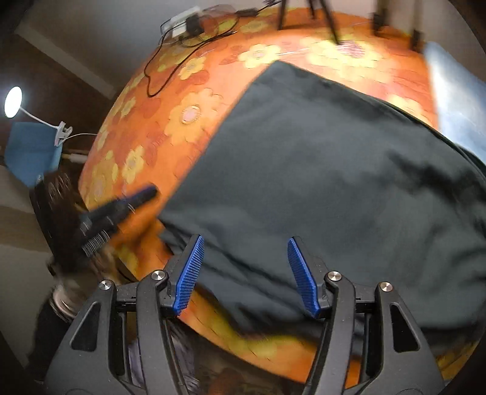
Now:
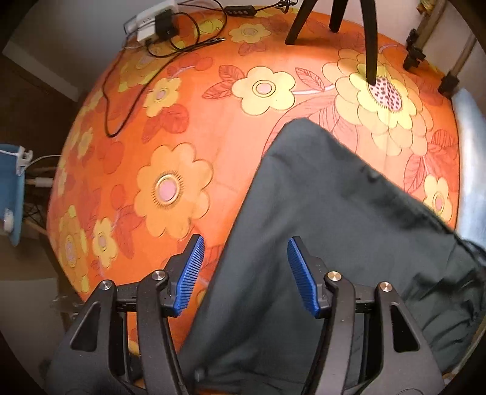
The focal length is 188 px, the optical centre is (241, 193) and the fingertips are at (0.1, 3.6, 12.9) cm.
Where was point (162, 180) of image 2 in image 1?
[188, 110]
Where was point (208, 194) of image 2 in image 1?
[217, 111]
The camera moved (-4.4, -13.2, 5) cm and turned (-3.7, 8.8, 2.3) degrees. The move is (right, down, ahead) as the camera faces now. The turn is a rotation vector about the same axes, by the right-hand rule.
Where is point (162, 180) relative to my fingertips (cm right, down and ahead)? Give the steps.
Match in image 1: (188, 110)
Lens distortion: too large to triangulate
Estimated depth ≈ 20.0 cm
Right of the camera ≈ -9.0 cm
Down from the camera ≈ -1.4 cm
Offset = (right, down, depth) - fingertips = (-9.0, -1.4, 20.0) - (0.1, 3.6, 12.9) = (-9.1, -5.0, 7.1) cm
If I closed now, would that point be between the fingertips? no
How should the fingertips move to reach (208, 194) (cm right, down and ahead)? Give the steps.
Match in image 1: (217, 111)
Lens distortion: too large to triangulate
Estimated depth ≈ 18.4 cm
Right of the camera = (x - centre x) × depth / focal length = (208 - 241) × 18.4 / 188 = -3.2 cm
Down from the camera = (y - centre y) × depth / focal length = (194 - 193) × 18.4 / 188 = 0.1 cm
Offset = (right, down, depth) - fingertips = (-3.2, 0.1, 18.4) - (0.1, 3.6, 12.9) = (-3.3, -3.5, 5.5) cm
If I closed now, would that point be between the fingertips? no
